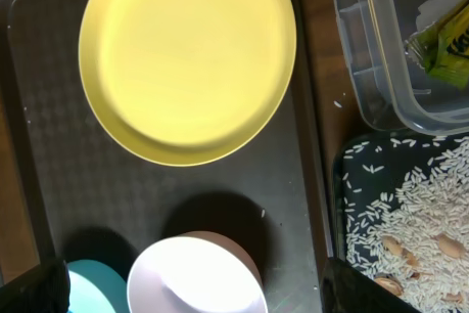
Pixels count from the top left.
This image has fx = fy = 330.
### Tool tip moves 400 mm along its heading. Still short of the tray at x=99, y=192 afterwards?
No.

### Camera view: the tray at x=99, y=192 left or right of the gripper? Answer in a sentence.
To bring the tool in line with the tray at x=99, y=192, nudge it left.

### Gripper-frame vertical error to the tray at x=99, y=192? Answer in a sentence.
The TCP, moving up or down in the gripper frame to center on the tray at x=99, y=192, needs to go 93 mm down.

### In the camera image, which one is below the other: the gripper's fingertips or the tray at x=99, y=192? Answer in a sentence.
The gripper's fingertips appear below the tray at x=99, y=192 in the camera image.

